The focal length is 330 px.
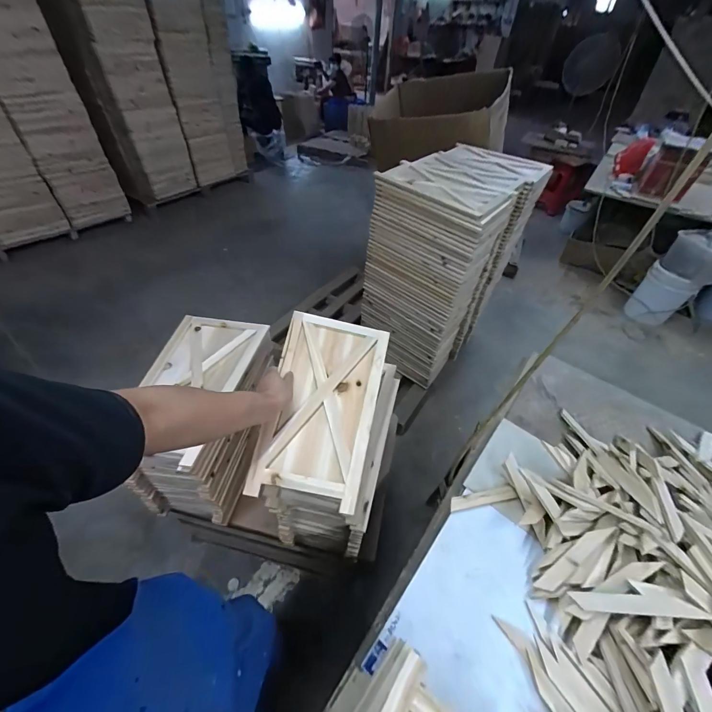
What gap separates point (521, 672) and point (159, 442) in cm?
69.9

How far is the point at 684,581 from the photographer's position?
55.3 centimetres

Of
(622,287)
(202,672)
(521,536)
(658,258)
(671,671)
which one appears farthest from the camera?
(622,287)

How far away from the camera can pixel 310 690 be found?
910mm

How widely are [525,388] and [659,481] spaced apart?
35.2 cm

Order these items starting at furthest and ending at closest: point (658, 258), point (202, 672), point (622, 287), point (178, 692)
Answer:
point (622, 287) → point (658, 258) → point (202, 672) → point (178, 692)

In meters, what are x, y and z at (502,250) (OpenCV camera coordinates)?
(0.639, -0.459, 1.427)

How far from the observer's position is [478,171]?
1295mm

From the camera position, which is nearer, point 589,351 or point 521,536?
point 521,536

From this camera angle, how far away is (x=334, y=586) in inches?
46.22

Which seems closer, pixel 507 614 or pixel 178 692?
pixel 178 692

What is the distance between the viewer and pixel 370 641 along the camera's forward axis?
1.940ft

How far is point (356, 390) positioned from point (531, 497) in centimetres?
44.7

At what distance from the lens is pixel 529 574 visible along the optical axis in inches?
25.68

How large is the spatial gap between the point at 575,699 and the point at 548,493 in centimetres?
31.2

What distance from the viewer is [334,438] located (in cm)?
68.2

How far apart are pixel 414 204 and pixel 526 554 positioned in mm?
1082

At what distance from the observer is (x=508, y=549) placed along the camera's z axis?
0.688 meters

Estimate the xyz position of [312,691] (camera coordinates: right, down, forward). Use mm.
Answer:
(-122, 931, 908)

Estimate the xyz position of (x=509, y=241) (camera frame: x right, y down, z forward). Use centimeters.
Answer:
(67.0, -49.9, 142.5)

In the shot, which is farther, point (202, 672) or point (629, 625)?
point (629, 625)

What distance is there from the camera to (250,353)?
3.042 feet

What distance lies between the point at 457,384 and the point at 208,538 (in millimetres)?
1375
